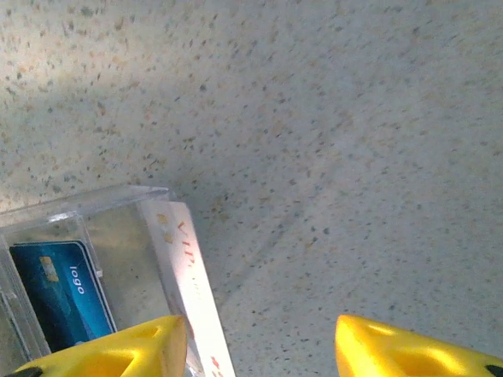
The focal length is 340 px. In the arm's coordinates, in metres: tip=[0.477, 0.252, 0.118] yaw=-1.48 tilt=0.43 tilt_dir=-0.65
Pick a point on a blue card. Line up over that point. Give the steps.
Blue card: at (62, 289)
Going straight down, the gripper lands at: (205, 245)
Gap right in the image: about -0.064 m
Gap up in the image: about -0.003 m
Image right, in the arm's axes = (cos(yaw), sin(yaw)) = (cos(-1.48), sin(-1.48)) = (0.091, -0.996)
Image up, in the arm's axes = (-sin(yaw), cos(yaw)) = (0.996, 0.091)
Move = gap right * image right + gap up * image up = -0.064 * (0.091, -0.996) + (-0.003) * (0.996, 0.091) = (-0.009, 0.063) m
Target = tip + move = (0.477, 0.252) + (-0.009, 0.063) = (0.468, 0.315) m
Distance to move = sqrt((-0.009)^2 + 0.063^2) = 0.064 m
Lined up before the move (within 0.02 m)? 0.064 >= 0.02, so no
